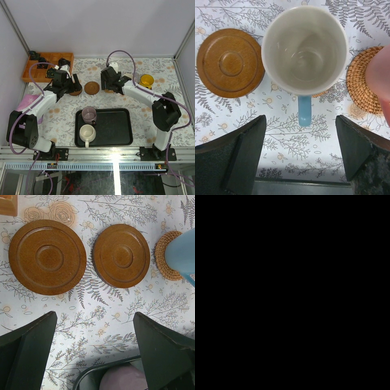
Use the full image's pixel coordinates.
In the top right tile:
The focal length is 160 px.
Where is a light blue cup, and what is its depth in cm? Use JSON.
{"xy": [304, 48], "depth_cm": 24.3}
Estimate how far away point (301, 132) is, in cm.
26.4
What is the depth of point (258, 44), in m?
0.245
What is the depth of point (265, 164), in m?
0.269
